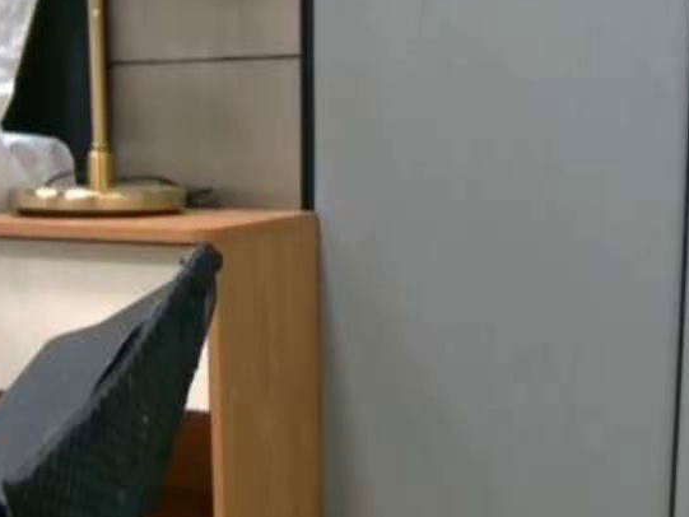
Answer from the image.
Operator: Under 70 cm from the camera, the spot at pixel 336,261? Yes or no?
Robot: No
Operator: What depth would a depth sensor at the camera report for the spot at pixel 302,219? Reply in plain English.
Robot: Relative to the camera, the spot at pixel 302,219 sits at a depth of 93.5 cm.
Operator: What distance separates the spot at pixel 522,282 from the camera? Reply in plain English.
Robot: In camera coordinates, the spot at pixel 522,282 has a depth of 87.1 cm.
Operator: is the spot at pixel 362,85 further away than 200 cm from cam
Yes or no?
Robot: No
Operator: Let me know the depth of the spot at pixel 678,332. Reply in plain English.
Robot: The distance between the lens and the spot at pixel 678,332 is 78.9 cm.
